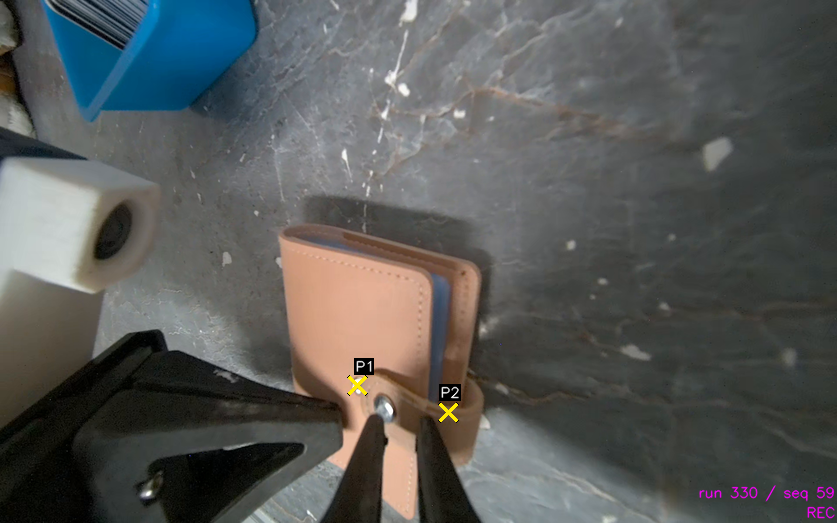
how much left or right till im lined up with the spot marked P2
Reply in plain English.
The lateral shift required before the jaws line up with the spot marked P2 is 1.6 cm to the right.
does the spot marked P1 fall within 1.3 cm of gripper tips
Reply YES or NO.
NO.
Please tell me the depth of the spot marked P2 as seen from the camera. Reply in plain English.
The spot marked P2 lies at roughly 9.1 cm from the camera.
